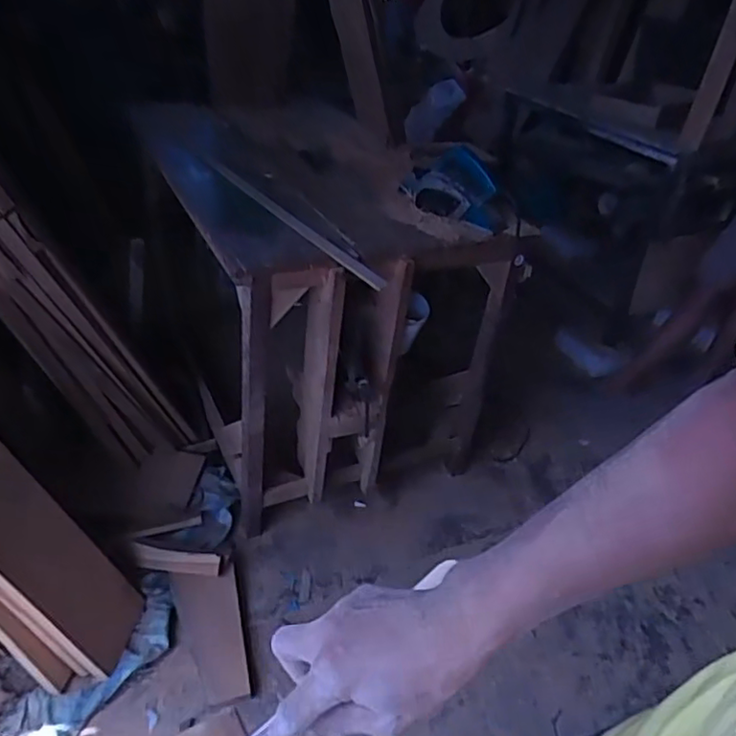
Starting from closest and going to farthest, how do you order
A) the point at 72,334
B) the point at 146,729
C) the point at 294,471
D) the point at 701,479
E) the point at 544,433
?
1. the point at 701,479
2. the point at 146,729
3. the point at 72,334
4. the point at 294,471
5. the point at 544,433

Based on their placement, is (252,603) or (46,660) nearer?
(46,660)

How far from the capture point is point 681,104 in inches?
78.11

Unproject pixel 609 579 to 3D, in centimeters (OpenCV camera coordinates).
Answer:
(14.8, 13.0, 37.7)

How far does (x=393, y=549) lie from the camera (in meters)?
1.575

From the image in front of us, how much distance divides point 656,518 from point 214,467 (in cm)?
144.0

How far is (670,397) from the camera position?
2.099 metres

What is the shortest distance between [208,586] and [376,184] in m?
1.020

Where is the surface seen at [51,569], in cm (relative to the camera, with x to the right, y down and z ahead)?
(-60.9, 38.8, 118.3)

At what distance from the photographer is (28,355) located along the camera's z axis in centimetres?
139.6

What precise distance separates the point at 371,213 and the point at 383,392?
1.343 feet

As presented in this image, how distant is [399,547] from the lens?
1.584 meters

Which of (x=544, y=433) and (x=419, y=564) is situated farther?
(x=544, y=433)

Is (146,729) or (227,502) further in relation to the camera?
(227,502)

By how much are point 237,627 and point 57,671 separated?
35.4 cm

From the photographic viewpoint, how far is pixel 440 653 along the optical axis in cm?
36.5

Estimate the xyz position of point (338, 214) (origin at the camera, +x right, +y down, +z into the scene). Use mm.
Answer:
(-64, -338, 1351)

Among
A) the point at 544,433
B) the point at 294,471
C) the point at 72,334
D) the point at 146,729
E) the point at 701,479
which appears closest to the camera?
the point at 701,479

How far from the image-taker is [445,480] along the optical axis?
180.0 cm

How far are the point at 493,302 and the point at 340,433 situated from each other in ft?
1.653

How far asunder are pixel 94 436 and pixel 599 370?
1.697m

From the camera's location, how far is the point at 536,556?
375mm

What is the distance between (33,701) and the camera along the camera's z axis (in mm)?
1169
